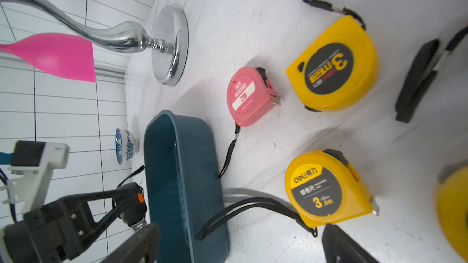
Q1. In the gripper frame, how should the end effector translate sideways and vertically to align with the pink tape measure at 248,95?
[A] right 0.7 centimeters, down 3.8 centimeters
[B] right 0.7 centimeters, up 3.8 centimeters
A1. B

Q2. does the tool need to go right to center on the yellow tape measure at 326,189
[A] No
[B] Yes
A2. B

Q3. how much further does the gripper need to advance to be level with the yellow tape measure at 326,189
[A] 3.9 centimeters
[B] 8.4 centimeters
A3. A

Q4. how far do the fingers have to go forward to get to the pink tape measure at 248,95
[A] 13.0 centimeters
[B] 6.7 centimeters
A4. A

